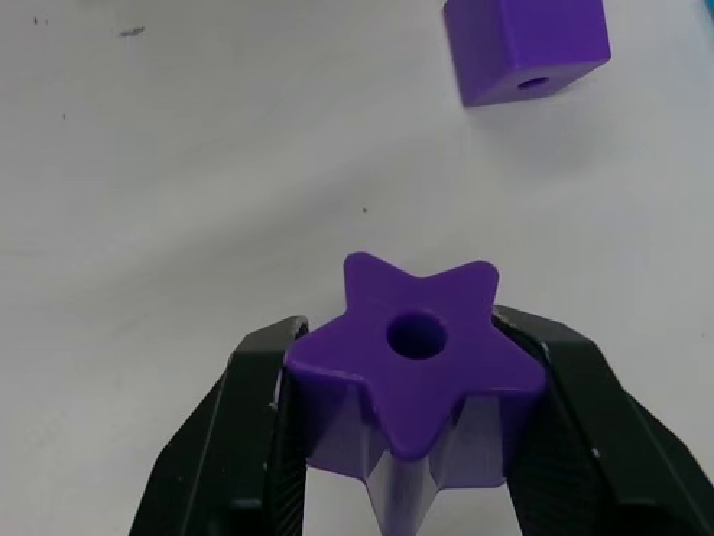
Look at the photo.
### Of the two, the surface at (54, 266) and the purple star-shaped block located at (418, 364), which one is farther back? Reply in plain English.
Between the surface at (54, 266) and the purple star-shaped block located at (418, 364), the more distant from the lens is the surface at (54, 266).

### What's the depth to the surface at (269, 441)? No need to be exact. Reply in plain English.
The estimated depth of the surface at (269, 441) from the camera is 62 mm.

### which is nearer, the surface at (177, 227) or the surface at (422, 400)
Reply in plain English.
Comparing how far the surface at (177, 227) and the surface at (422, 400) are from the camera, the nearer is the surface at (422, 400).

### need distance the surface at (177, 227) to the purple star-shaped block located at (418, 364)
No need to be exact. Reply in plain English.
The Euclidean distance from the surface at (177, 227) to the purple star-shaped block located at (418, 364) measures 91 mm.

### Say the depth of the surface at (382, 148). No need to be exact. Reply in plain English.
The estimated depth of the surface at (382, 148) from the camera is 157 mm.

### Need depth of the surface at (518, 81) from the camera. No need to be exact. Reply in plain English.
Judging by eye, the surface at (518, 81) is 145 mm from the camera.

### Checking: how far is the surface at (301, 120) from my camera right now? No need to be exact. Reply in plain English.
Judging by eye, the surface at (301, 120) is 152 mm from the camera.

